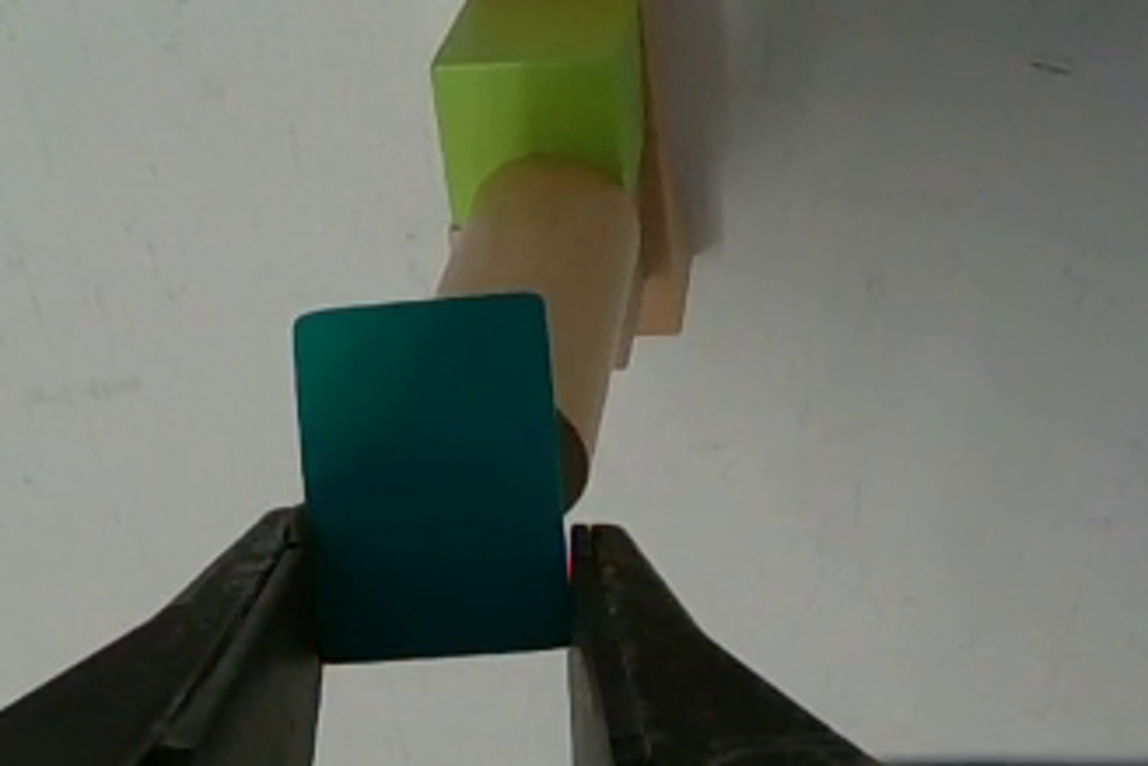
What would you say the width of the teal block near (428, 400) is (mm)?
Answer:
I'd estimate 26 mm.
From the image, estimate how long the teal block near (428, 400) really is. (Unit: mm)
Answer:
Looks like 37 mm.
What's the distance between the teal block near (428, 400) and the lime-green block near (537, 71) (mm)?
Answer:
That's roughly 59 mm.
